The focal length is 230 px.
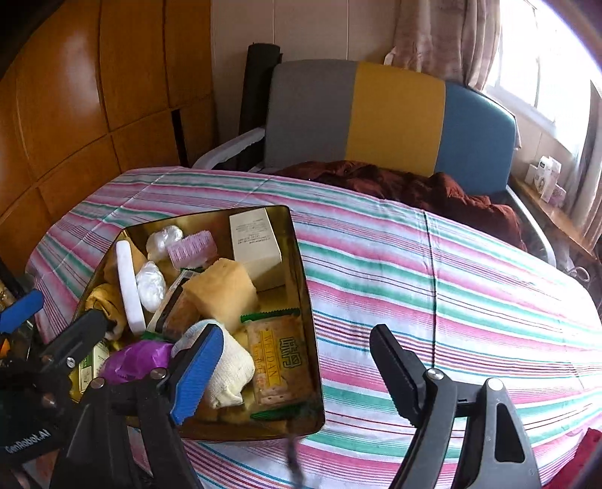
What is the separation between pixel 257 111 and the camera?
94.9 centimetres

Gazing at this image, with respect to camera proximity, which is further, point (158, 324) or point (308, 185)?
point (308, 185)

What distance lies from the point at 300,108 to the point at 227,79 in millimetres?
650

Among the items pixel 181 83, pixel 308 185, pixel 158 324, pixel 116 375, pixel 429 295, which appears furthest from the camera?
pixel 181 83

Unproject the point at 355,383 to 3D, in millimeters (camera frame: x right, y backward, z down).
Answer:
(57, -194, 116)

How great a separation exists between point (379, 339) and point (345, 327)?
149 mm

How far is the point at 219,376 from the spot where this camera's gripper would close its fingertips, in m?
0.080

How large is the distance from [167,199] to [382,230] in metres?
0.452

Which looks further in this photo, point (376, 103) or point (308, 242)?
point (376, 103)

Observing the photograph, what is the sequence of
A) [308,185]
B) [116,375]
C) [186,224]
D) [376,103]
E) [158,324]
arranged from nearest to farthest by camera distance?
[116,375], [158,324], [186,224], [308,185], [376,103]

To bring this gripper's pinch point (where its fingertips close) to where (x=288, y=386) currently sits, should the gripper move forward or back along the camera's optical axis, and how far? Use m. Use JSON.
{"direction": "forward", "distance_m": 0.041}

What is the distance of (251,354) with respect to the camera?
19.5cm

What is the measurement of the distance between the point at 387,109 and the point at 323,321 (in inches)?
34.49

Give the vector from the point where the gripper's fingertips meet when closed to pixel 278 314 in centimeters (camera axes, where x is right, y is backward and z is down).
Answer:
(-1.9, -10.3, 1.7)

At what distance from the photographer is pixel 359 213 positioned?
398mm

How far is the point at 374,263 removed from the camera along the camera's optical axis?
1.020 ft

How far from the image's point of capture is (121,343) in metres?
0.207

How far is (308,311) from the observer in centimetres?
20.4

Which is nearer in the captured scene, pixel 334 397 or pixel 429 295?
pixel 334 397

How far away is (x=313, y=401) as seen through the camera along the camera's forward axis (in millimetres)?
159

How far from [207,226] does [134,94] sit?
946mm

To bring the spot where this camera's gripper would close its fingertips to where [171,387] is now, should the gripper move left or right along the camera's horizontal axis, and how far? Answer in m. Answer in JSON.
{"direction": "left", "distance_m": 0.045}

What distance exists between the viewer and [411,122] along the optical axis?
0.699 m

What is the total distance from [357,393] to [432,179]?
787mm

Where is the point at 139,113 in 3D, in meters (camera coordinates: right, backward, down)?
(-0.708, -0.698, -0.675)

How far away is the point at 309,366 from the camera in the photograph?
0.604 ft

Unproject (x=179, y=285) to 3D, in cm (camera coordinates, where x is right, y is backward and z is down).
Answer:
(-13.7, -24.7, 2.7)
